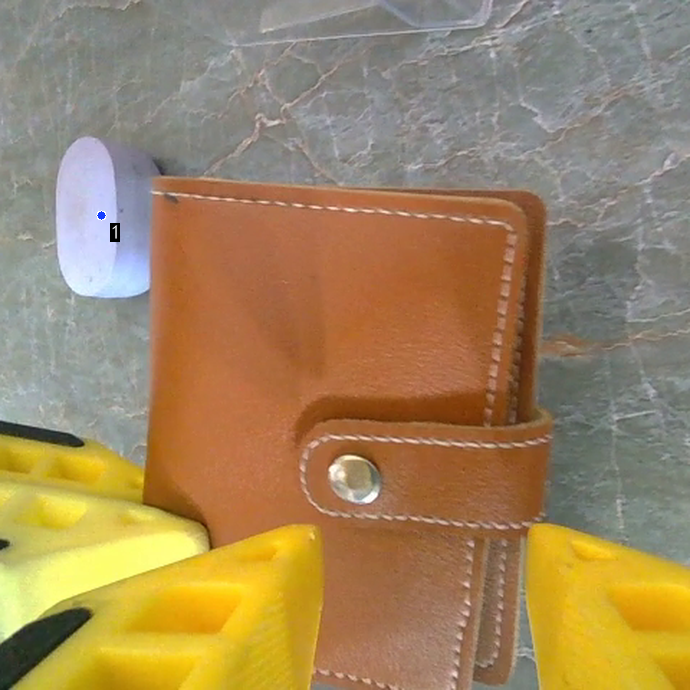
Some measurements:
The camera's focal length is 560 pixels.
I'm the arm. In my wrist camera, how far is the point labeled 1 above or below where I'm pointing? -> 1.0 inches up
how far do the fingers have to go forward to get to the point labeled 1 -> 5.2 inches
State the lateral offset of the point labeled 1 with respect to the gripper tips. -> 4.6 inches left
